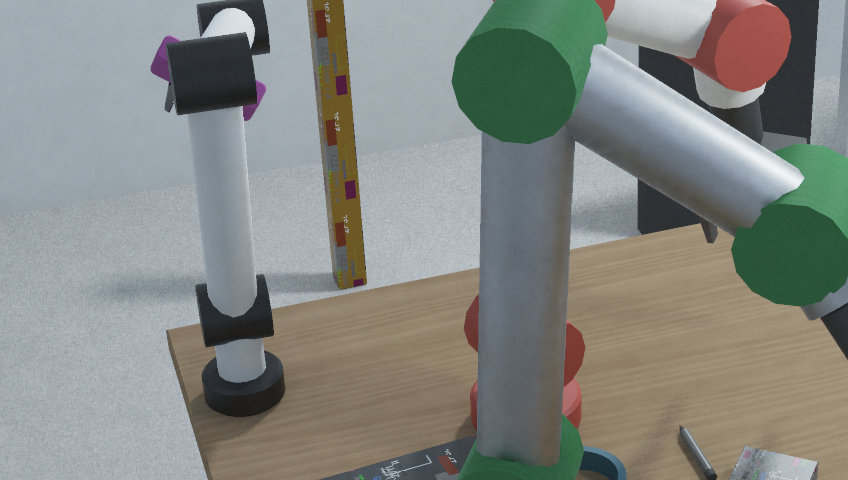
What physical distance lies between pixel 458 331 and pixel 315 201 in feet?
7.093

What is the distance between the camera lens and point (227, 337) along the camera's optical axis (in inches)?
73.86

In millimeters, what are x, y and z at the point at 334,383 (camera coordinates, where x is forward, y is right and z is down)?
(1964, -98, 158)

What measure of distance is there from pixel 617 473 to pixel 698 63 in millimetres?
411

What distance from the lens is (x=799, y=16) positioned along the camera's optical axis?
3.776m

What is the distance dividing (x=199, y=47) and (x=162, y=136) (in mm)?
2630

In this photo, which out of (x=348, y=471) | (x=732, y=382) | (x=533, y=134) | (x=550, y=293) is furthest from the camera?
(x=732, y=382)

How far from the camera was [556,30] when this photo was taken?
1291 millimetres

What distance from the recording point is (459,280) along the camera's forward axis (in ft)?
6.997

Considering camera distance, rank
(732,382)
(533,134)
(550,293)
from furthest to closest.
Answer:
(732,382) > (550,293) > (533,134)

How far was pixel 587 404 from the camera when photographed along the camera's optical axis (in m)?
1.905

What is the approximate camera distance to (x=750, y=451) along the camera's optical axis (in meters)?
1.776

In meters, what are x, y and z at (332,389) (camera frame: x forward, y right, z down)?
(1.955, -0.100, 0.163)

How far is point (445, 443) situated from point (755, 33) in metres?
0.515

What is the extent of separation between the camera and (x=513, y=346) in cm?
144.0

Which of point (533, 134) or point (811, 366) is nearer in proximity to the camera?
point (533, 134)

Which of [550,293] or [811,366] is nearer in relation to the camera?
[550,293]

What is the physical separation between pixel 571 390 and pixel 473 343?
116mm

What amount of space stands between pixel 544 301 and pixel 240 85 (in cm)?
37.1

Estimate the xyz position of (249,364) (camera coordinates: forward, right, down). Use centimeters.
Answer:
(190.7, -18.6, 13.3)

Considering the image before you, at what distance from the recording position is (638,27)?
166.8 centimetres

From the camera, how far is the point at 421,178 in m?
4.240

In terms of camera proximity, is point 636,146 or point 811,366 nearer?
point 636,146
